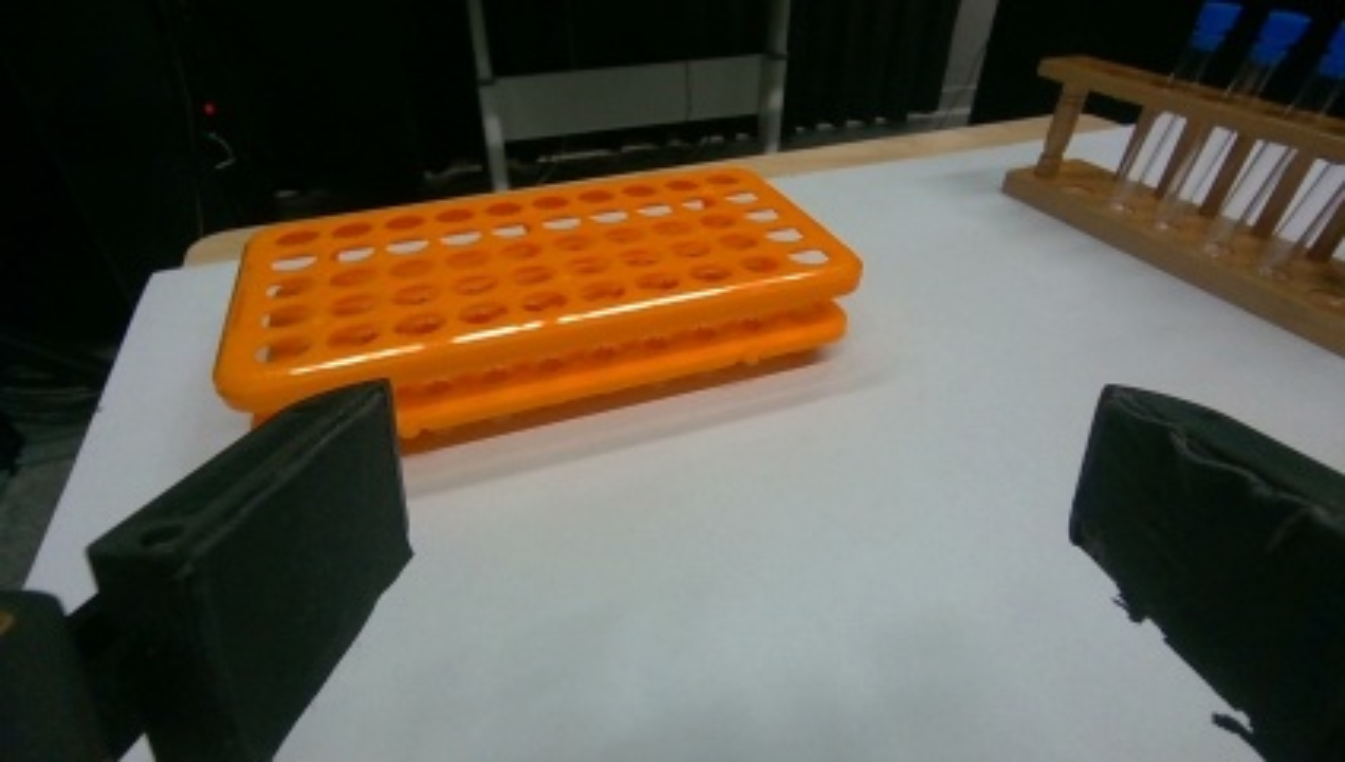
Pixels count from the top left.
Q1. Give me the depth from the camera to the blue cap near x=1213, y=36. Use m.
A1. Depth: 0.353 m.

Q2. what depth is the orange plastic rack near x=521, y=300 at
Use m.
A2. The depth is 0.262 m.

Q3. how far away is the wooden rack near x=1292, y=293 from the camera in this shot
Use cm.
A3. Roughly 33.6 cm from the viewpoint.

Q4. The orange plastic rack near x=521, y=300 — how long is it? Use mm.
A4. My estimate is 241 mm.

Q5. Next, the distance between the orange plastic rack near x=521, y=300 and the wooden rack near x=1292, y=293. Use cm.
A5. ~37.0 cm

